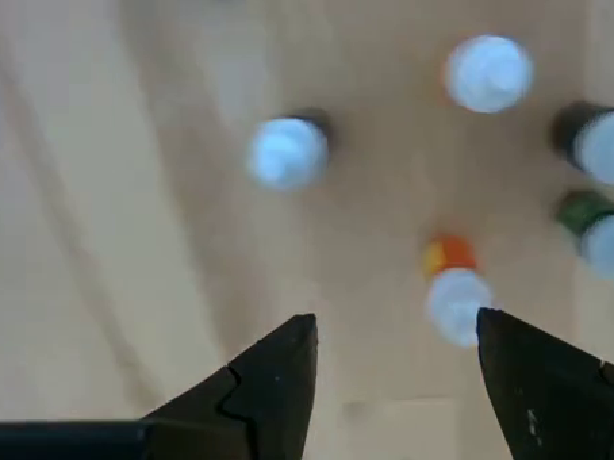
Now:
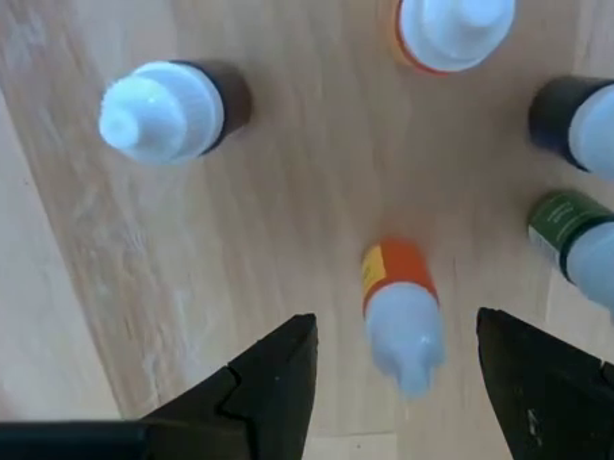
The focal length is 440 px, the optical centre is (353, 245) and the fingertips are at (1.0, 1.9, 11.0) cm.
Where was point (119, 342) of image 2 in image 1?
[229, 324]
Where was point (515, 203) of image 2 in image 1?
[544, 202]
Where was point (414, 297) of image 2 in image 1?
[464, 278]
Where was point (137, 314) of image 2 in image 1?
[243, 300]
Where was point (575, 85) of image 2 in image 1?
[582, 111]
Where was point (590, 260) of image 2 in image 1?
[600, 243]
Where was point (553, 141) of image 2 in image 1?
[566, 155]
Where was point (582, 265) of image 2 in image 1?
[594, 247]
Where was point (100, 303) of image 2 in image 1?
[214, 292]
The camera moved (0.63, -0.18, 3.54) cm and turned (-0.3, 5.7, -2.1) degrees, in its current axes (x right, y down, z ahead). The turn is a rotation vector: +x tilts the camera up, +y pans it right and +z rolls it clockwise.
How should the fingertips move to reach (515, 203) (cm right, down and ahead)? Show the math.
Same point in image 1: (544, 202)
Lens distortion: small
With the camera's turn undone = (544, 202) rotated by (0.3, -5.7, 2.1) degrees = (495, 207)
Disparity in x = 495 - 515 = -20 px
Pixels from centre = 495 - 353 = 142 px
Depth = (focal length * move right - pixels from centre * move ahead) / disparity = (440 * 0.63 - 142 * 3.54) / (-20) = (277.2 - 502.68) / (-20) = -225.48 / (-20) = 11.3 cm
Right of the camera = (x - centre x) * depth / focal length = (515 - 353) * 11.3 / 440 = 4.2 cm
Down from the camera = (y - centre y) * depth / focal length = (203 - 245) * 11.3 / 440 = -1.1 cm
Offset = (right, down, depth) - fingertips = (4.2, -1.1, 11.3) - (1.0, 1.9, 11.0) = (3.2, -3.0, 0.3) cm
If I closed now, would that point be between the fingertips? no
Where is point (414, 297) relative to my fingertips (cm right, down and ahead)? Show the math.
Same point in image 1: (464, 278)
Lens distortion: small
With the camera's turn undone = (464, 278) rotated by (0.3, -5.7, 2.1) degrees = (417, 278)
Disparity in y = 278 - 297 = -19 px
Pixels from centre = 278 - 245 = 33 px
Depth = (focal length * move down - pixels from centre * move ahead) / disparity = (440 * (-0.18) - 33 * 3.54) / (-19) = (-79.2 - 116.82) / (-19) = -196.02 / (-19) = 10.3 cm
Right of the camera = (x - centre x) * depth / focal length = (414 - 353) * 10.3 / 440 = 1.4 cm
Down from the camera = (y - centre y) * depth / focal length = (297 - 245) * 10.3 / 440 = 1.2 cm
Offset = (right, down, depth) - fingertips = (1.4, 1.2, 10.3) - (1.0, 1.9, 11.0) = (0.4, -0.7, -0.7) cm
If I closed now, would that point be between the fingertips? yes
